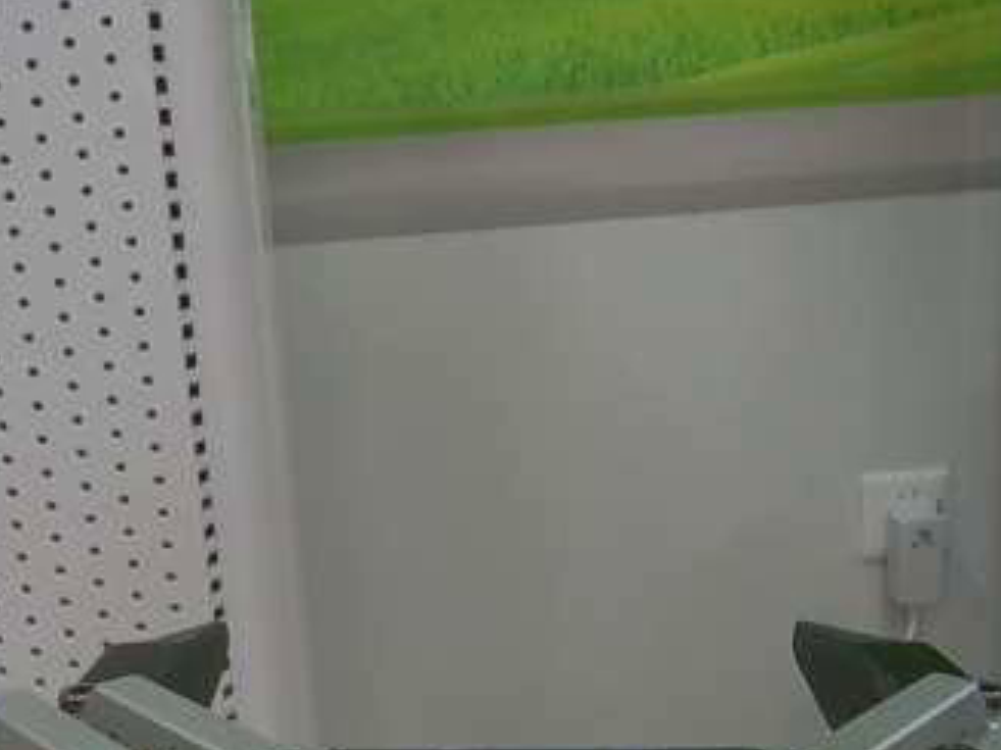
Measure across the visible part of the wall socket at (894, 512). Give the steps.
Physical size ≈ 8.0 cm
Edges: (861, 512), (947, 512)
Apparent size = 947 − 861 = 86 px
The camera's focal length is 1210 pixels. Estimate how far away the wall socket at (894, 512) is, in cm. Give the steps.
Depth = focal length × physical size ÷ apparent size = 1210 × 8.0 ÷ 86 = 112.6 cm
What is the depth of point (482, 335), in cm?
107.0
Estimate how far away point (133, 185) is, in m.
0.538
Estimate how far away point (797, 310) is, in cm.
109.1
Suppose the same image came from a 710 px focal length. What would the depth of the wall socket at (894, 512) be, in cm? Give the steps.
Depth = focal length × physical size ÷ apparent size = 710 × 8.0 ÷ 86 = 66.0 cm
